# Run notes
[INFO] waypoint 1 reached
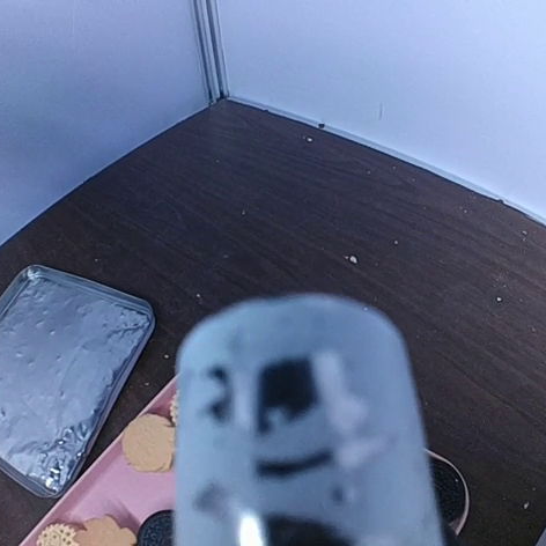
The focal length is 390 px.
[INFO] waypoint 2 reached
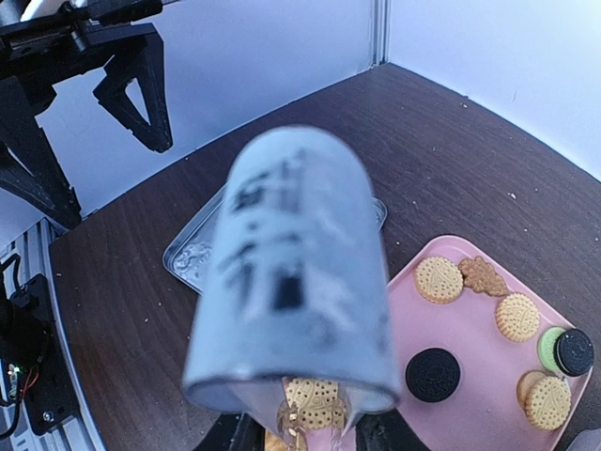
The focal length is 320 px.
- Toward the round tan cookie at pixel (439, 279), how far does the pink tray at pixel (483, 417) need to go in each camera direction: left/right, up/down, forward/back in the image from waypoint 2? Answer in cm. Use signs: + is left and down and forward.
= 2.3, -10.8, 7.4
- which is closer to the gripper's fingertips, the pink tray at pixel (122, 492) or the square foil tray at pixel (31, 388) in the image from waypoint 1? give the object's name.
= pink tray
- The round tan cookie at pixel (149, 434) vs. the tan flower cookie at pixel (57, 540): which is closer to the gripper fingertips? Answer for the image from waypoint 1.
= round tan cookie
